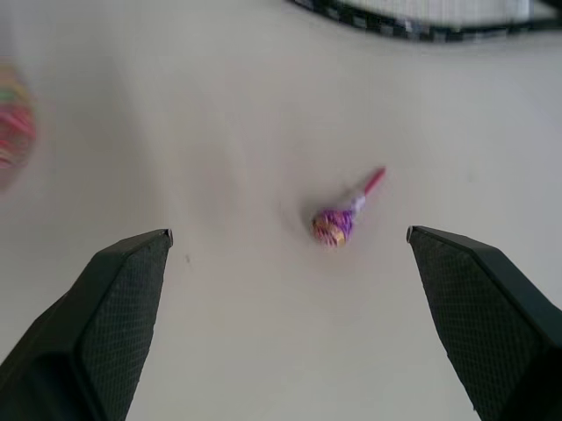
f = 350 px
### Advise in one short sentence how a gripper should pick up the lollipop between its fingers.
Close the fingers gently around the wrapped head or stick so the candy doesn't crack.

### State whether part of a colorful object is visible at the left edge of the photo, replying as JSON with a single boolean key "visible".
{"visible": true}

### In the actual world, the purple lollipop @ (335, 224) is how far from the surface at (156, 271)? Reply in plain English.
Straight-line distance, the purple lollipop @ (335, 224) to the surface at (156, 271): 140 millimeters.

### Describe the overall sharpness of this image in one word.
Blurry

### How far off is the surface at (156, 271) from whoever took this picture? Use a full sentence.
The distance from the camera to the surface at (156, 271) is 92 millimeters.

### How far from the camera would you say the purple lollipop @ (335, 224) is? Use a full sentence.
The z-distance from the camera to the purple lollipop @ (335, 224) is 214 millimeters.

